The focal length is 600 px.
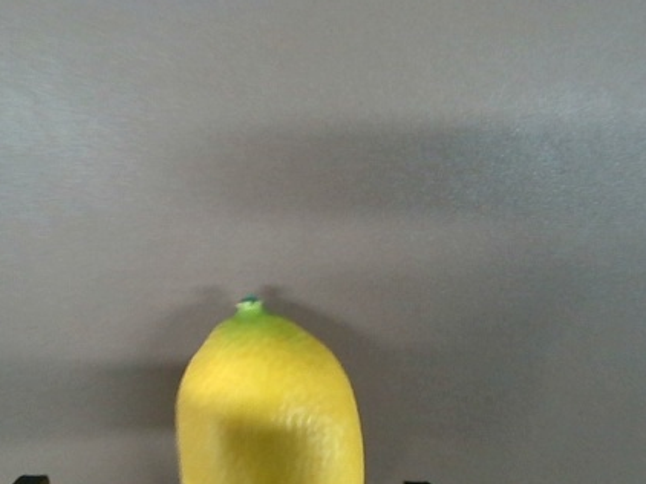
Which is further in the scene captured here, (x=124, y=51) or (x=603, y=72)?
(x=603, y=72)

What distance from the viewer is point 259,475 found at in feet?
0.580

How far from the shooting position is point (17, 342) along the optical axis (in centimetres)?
21.1

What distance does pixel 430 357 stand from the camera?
0.237 meters

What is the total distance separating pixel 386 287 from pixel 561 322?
0.072 m

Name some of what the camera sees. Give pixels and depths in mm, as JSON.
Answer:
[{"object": "fruit", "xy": [271, 441], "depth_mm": 178}]

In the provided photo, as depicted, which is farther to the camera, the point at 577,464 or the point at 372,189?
the point at 577,464

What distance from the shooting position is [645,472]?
259mm

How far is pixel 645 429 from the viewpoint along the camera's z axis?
0.838 ft

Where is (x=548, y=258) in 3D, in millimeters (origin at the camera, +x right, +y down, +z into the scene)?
(86, 7, 238)

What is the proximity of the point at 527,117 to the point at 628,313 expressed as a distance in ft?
0.293

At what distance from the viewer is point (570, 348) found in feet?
0.804

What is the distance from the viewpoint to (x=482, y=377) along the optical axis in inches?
9.51

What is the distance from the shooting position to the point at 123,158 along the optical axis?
0.209 m

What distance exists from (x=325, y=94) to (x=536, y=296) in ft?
0.372

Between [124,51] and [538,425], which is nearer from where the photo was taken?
[124,51]

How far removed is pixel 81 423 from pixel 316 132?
0.143 meters

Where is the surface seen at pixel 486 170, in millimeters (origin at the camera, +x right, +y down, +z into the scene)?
(60, -26, 230)
